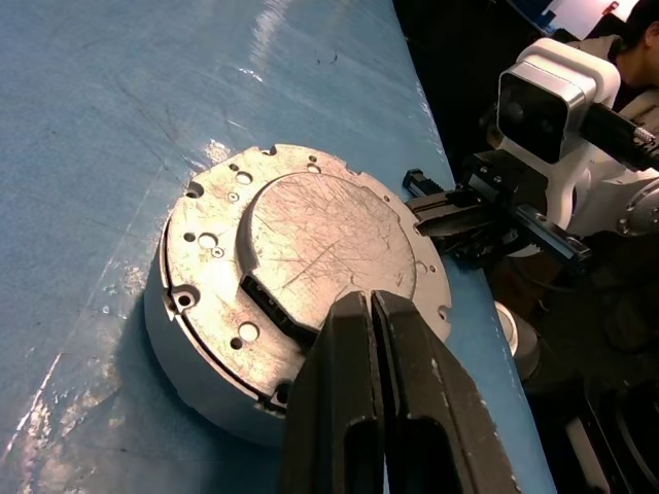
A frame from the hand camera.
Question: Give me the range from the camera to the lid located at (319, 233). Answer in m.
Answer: 0.119 m.

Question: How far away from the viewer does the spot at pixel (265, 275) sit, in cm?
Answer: 10.3 cm.

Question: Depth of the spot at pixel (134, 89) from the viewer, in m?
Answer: 0.200 m.

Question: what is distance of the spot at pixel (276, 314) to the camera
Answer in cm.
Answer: 10.2 cm.

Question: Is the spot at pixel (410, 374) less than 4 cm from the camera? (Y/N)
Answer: N.

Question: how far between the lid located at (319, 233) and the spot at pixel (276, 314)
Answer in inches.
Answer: 1.1 in.

